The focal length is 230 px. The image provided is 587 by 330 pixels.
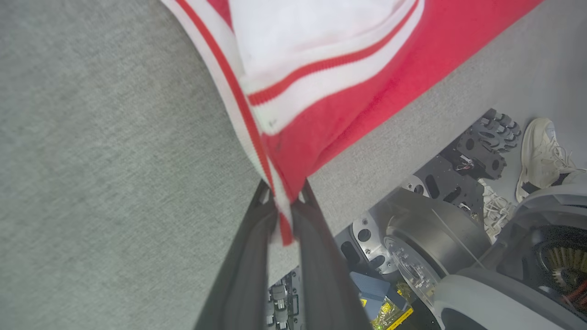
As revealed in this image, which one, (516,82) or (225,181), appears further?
(516,82)

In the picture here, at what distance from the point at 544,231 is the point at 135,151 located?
0.388 m

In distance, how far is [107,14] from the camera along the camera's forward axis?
0.326 ft

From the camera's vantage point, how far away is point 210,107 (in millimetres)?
122

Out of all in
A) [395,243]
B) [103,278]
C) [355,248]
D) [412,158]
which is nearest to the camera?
[103,278]

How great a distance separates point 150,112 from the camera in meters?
0.114

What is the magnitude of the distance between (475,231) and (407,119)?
10.59 inches

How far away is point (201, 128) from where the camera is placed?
0.124m

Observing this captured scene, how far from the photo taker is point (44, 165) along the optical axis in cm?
10.5

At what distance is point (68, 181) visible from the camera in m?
0.110

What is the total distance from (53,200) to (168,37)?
102 millimetres

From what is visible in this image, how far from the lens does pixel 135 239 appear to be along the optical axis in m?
0.128

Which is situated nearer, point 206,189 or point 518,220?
point 206,189

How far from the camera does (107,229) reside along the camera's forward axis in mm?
122

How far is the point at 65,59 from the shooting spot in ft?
0.322

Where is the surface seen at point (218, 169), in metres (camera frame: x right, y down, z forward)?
(-0.044, 0.007, 0.133)

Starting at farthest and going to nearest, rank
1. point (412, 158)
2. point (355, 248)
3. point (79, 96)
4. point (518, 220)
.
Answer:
1. point (355, 248)
2. point (518, 220)
3. point (412, 158)
4. point (79, 96)

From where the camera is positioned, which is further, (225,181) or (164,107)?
(225,181)

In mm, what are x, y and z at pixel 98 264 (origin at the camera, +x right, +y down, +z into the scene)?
(-113, 62, 124)

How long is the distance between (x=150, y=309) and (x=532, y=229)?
38.3 centimetres

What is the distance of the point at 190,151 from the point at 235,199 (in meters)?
0.039

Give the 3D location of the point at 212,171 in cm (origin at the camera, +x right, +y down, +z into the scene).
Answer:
(-4.8, 0.8, 13.2)
